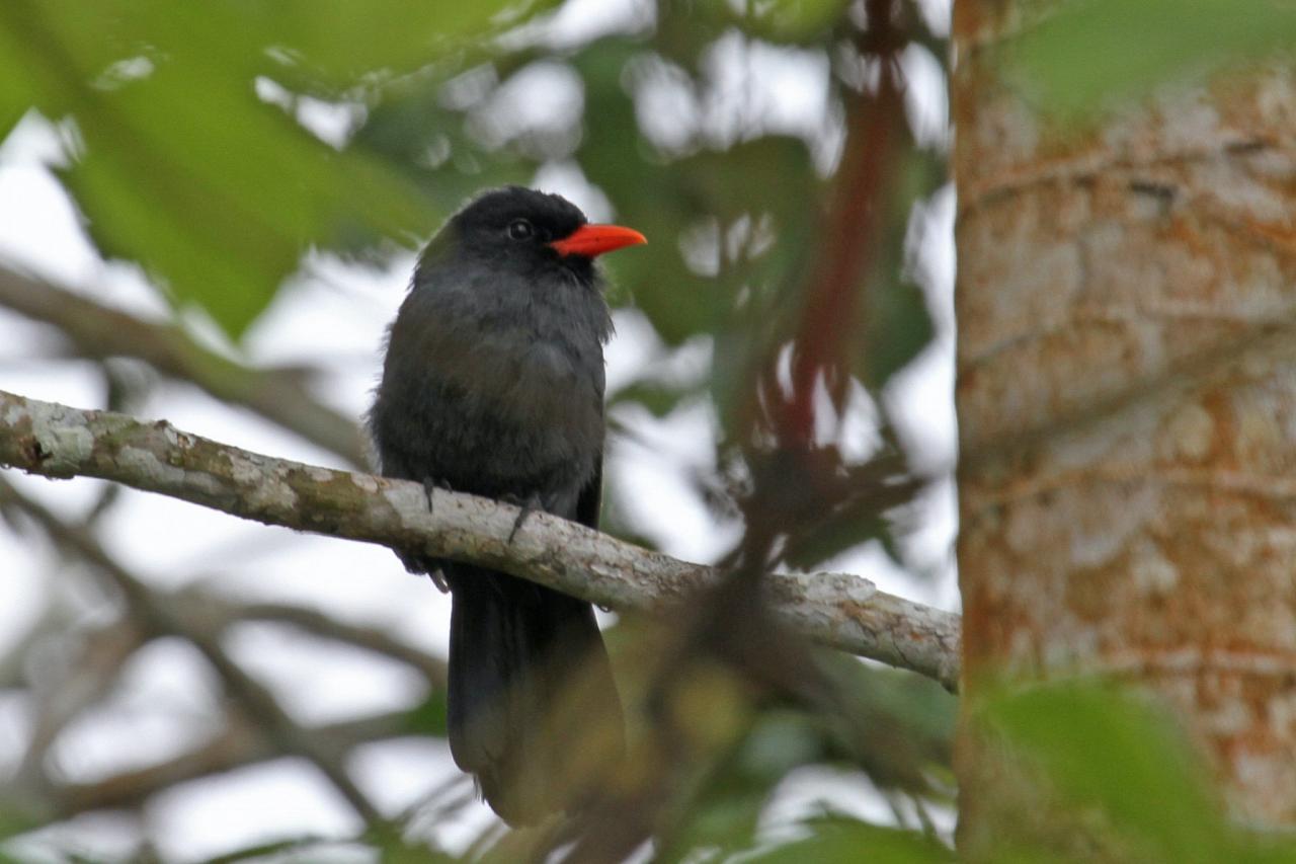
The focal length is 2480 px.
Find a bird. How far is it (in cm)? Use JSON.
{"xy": [529, 451], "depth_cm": 91.9}
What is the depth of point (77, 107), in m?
0.453
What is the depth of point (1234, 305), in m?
0.515
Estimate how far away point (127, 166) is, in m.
0.456
